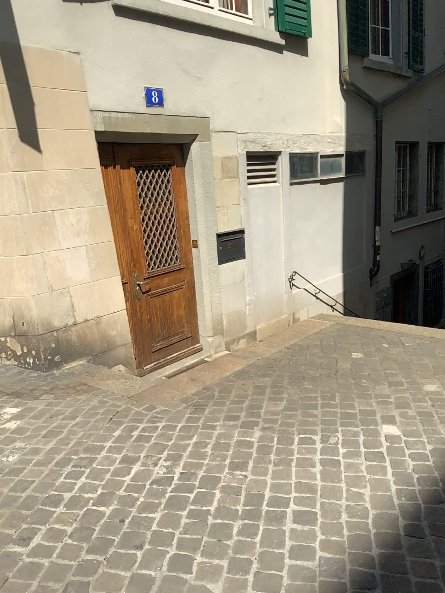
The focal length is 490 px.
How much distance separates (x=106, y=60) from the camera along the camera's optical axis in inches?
163

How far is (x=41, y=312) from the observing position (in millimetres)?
3801

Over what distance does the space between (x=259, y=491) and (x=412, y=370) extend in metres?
1.78

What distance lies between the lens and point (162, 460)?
2.44m

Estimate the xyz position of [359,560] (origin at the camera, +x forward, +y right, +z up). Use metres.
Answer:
(1.78, 0.49, -0.96)

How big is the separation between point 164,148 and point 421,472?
3.82 m

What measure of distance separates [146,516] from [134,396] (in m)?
1.28

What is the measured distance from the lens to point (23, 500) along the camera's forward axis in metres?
2.17

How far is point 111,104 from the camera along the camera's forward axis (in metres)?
4.23

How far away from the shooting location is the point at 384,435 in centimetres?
258

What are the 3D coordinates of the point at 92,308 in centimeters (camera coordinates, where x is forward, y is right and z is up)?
(410, -108, -11)

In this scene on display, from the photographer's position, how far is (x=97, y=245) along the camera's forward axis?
413 cm

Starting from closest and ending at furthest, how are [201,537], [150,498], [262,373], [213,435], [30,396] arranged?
[201,537], [150,498], [213,435], [30,396], [262,373]

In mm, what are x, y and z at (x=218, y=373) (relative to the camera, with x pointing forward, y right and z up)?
(3828, -43, -605)

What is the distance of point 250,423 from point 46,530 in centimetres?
118

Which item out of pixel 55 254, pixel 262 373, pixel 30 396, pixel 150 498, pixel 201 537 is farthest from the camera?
pixel 55 254

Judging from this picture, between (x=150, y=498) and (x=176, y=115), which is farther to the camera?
(x=176, y=115)

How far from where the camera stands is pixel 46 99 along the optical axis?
3.76m

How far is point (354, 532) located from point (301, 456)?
540mm

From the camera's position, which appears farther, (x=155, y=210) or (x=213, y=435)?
(x=155, y=210)

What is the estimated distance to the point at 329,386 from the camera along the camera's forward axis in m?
3.24

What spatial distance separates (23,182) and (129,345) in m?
1.60

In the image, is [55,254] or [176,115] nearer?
[55,254]
